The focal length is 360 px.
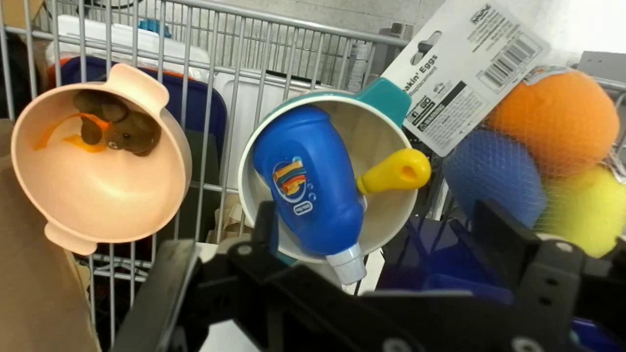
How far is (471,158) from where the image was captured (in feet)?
0.825

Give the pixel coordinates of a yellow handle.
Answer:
(395, 171)

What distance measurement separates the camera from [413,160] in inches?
8.88

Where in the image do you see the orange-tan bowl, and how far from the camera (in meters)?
[113, 195], 0.306 meters

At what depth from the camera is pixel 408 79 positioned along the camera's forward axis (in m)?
0.266

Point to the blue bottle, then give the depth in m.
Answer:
(313, 181), 0.239 m

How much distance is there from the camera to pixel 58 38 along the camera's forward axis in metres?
0.278

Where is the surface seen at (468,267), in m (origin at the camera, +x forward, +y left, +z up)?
(0.270, -0.117, -0.069)

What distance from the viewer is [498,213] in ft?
0.461

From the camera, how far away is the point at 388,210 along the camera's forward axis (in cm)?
27.3

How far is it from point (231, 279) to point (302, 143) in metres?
0.138

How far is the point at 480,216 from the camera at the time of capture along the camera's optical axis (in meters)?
0.153

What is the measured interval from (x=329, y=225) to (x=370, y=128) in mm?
75

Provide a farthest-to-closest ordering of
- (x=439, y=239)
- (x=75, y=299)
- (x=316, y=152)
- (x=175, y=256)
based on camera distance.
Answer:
(x=75, y=299) > (x=439, y=239) > (x=316, y=152) > (x=175, y=256)

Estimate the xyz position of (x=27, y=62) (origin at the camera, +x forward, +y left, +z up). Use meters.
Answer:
(0.300, 0.238, 0.095)

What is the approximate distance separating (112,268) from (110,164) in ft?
0.375

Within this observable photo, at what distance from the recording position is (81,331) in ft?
1.192

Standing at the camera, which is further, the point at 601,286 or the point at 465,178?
the point at 465,178

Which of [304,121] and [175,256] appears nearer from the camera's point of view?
[175,256]

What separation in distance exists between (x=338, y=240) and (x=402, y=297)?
152 mm
